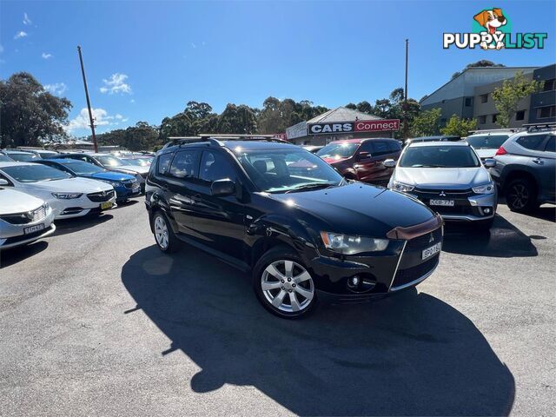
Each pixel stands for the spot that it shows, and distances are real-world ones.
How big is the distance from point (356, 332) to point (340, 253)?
0.84 metres

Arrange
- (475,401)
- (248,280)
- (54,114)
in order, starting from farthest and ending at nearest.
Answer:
1. (54,114)
2. (248,280)
3. (475,401)

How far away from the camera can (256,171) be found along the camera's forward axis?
391 centimetres

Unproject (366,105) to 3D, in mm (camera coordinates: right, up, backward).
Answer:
(17050, 19905, -63344)

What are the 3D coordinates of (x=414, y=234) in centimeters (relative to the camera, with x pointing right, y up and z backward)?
(127, -25, -304)

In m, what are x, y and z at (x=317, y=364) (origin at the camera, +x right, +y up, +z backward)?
(0.33, -1.28, -2.70)

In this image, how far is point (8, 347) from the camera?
3020 mm

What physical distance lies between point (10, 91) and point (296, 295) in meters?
46.8

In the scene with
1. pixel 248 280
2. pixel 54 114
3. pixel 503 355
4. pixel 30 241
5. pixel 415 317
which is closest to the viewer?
pixel 503 355

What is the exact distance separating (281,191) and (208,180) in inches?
46.2

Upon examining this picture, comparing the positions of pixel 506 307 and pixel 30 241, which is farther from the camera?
pixel 30 241

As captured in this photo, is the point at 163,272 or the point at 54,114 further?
the point at 54,114

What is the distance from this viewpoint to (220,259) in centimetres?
409

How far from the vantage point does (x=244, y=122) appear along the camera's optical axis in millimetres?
48344

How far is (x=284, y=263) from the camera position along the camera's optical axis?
326 centimetres

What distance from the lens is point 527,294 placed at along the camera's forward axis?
375 centimetres

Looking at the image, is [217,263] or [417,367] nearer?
[417,367]

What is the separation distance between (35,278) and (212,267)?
2482 mm

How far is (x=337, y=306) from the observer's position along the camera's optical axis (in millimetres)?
3580

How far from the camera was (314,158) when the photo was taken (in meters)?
4.83

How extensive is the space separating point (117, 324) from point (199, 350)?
106cm

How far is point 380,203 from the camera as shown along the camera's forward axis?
11.3 feet

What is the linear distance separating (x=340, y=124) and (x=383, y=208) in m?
26.6
